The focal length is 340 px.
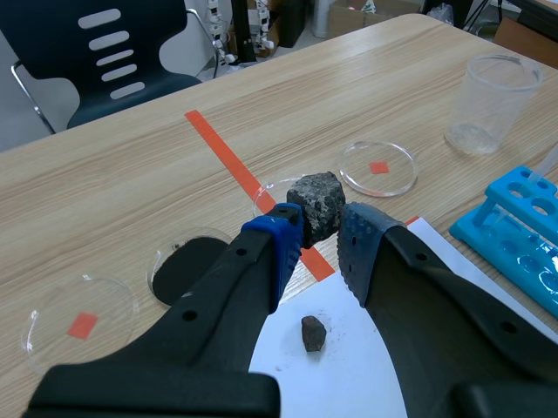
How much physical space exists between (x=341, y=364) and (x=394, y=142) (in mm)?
290

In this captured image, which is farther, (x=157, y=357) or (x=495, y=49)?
(x=495, y=49)

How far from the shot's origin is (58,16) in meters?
0.816

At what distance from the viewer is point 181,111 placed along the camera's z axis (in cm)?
49.4

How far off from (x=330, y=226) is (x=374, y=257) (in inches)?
1.54

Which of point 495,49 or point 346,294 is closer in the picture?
point 346,294

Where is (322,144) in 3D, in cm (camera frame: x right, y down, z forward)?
(5.1, -9.1, 44.2)

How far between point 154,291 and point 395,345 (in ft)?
0.833

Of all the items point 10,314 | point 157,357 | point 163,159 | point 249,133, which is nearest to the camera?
point 157,357

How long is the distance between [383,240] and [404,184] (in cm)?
30.1

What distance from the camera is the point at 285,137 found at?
452mm

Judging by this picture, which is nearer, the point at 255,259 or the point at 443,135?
the point at 255,259

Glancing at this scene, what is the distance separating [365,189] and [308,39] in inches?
81.59

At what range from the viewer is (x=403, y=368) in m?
0.108

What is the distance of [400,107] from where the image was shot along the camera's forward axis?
490mm

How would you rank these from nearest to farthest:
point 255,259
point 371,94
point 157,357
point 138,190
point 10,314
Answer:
point 157,357 < point 255,259 < point 10,314 < point 138,190 < point 371,94

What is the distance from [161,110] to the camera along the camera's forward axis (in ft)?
1.635

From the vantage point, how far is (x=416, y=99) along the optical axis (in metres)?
0.502

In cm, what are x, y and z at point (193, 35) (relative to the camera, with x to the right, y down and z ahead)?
(-44.4, -90.0, 169.6)

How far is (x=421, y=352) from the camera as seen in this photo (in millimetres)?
96

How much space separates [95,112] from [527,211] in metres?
1.089

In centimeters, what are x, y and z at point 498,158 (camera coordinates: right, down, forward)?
(26.6, -7.0, 41.9)

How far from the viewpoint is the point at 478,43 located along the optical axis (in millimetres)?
607
